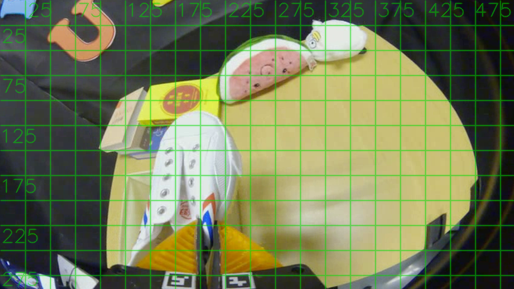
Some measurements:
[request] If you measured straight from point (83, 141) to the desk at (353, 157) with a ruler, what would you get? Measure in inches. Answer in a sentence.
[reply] The distance from point (83, 141) to the desk at (353, 157) is 46.4 inches.
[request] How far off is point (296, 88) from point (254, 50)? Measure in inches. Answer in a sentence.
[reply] Between point (254, 50) and point (296, 88), the distance is 6.8 inches.
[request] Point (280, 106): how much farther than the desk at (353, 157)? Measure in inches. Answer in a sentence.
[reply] Along the optical axis, point (280, 106) is offset behind the desk at (353, 157) by 5.5 inches.
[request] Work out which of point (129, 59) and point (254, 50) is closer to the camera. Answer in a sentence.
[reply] Measured from the camera, the closer of point (129, 59) and point (254, 50) is point (254, 50).
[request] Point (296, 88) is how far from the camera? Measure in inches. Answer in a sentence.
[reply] The distance between the lens and point (296, 88) is 21.0 inches.
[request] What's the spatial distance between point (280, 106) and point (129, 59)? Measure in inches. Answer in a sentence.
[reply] Measured point to point, point (280, 106) and point (129, 59) are 26.1 inches apart.
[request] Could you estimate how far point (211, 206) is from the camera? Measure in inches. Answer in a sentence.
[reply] Point (211, 206) sits 5.4 inches from the camera.
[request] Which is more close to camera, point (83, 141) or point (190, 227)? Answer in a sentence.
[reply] Of point (83, 141) and point (190, 227), the lower depth value goes to point (190, 227).
